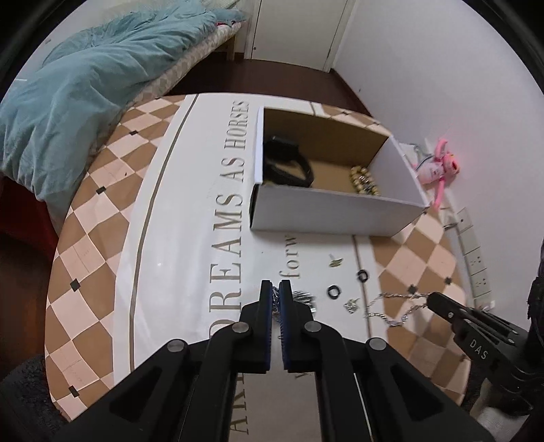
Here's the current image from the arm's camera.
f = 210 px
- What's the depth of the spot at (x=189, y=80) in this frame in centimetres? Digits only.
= 118.8
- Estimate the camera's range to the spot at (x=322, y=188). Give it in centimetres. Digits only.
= 24.6
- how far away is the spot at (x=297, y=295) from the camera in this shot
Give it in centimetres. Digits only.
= 18.1
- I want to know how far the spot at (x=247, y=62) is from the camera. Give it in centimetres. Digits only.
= 154.4
